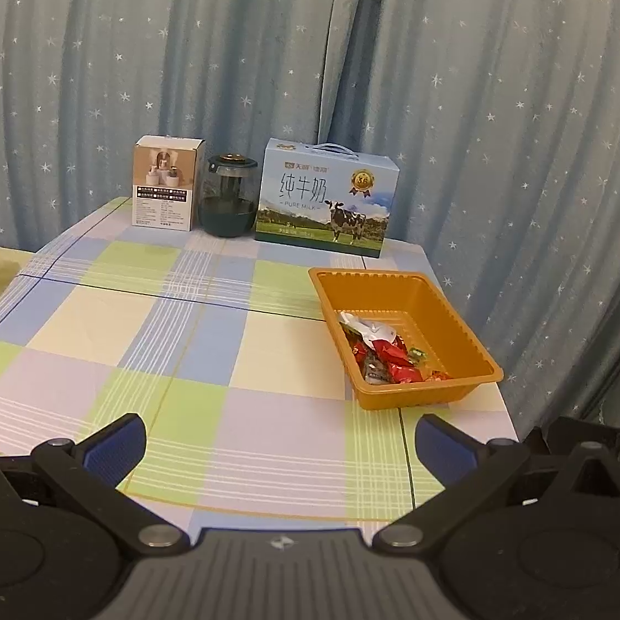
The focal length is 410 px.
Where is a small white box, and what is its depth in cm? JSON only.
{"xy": [164, 163], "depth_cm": 79.2}
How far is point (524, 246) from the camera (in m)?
1.114
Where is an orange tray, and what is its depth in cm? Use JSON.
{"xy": [403, 300], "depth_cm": 70.0}
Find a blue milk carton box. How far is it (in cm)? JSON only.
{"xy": [324, 195], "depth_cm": 82.3}
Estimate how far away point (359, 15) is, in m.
0.772
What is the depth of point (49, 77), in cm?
85.5
